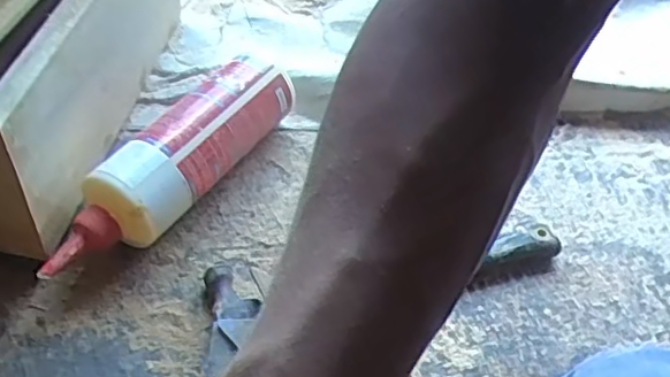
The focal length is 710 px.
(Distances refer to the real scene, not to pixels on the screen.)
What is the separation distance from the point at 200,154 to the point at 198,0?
27.8 centimetres

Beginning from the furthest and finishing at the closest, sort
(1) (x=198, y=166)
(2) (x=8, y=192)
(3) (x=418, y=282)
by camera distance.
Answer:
1. (1) (x=198, y=166)
2. (2) (x=8, y=192)
3. (3) (x=418, y=282)

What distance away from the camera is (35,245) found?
47.9 cm

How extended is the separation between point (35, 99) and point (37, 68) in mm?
24

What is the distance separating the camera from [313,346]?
22.1 centimetres

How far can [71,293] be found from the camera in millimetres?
491

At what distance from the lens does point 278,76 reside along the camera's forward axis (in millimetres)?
564

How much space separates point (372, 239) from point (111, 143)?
1.273 feet

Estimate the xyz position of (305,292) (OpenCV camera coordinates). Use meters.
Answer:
(-0.009, 0.034, 0.228)

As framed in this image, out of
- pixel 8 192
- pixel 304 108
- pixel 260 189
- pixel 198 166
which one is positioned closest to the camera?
pixel 8 192

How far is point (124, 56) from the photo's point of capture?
1.949ft

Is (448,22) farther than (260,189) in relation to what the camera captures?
No

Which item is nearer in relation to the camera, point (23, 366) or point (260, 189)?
point (23, 366)

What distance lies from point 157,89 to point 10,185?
20.9cm

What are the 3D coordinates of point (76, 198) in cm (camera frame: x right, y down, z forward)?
(-19.0, 0.7, 51.9)

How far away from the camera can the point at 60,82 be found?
46.4 cm

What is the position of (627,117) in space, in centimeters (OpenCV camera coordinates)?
(27.0, -6.5, 65.2)

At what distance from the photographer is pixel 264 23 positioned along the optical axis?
0.71 meters

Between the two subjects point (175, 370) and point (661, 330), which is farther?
point (661, 330)

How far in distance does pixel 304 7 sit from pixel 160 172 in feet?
1.00

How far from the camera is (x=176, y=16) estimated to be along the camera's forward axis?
72.6 centimetres

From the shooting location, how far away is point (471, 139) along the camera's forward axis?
24.3 cm

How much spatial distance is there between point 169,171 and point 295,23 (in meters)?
0.28
